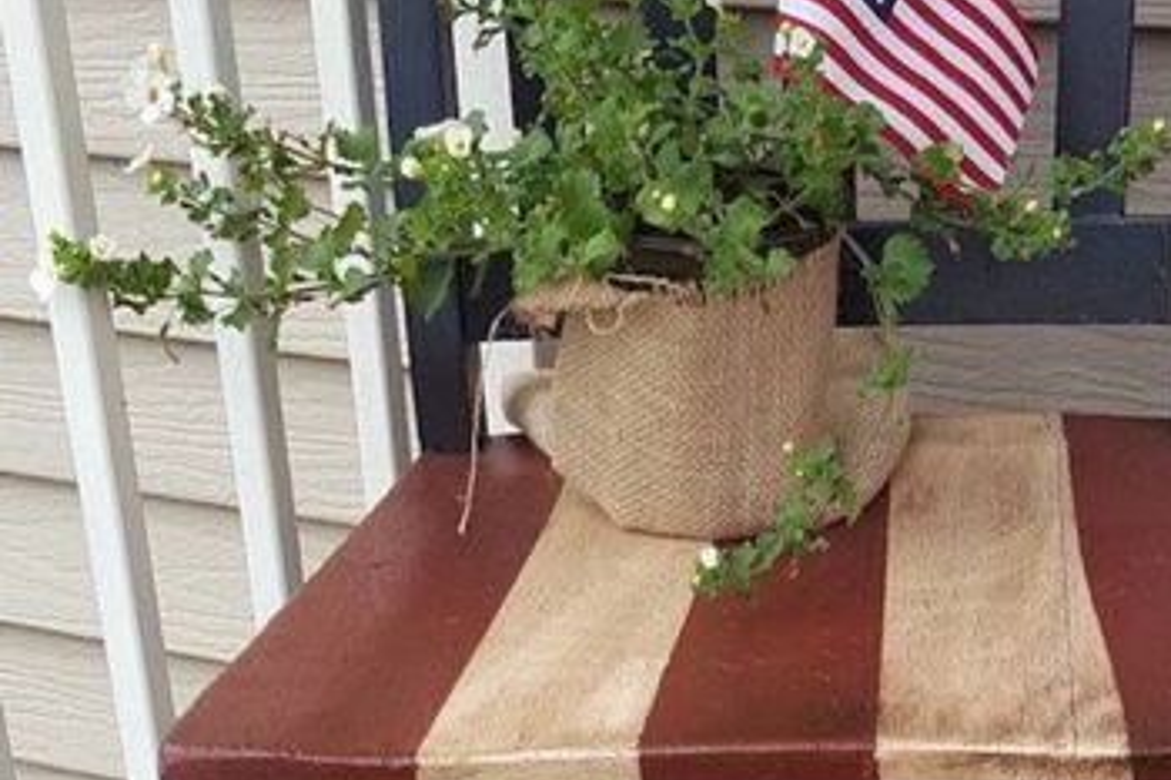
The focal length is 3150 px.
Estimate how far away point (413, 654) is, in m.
1.15
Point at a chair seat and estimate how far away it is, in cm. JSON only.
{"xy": [828, 647], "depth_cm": 113.3}
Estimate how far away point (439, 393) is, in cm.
135.3
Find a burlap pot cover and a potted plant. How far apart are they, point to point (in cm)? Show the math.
Burlap pot cover: at (704, 400), depth ≈ 119.6 cm
Potted plant: at (610, 202), depth ≈ 117.5 cm
Offset across the image ≈ 8.1 cm
Depth offset = 119.6 - 117.5 = 2.1 cm
Distance = sqrt(offset across the image^2 + depth offset^2) = sqrt(8.1^2 + 2.1^2) = 8.4 cm
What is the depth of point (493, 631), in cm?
116.0
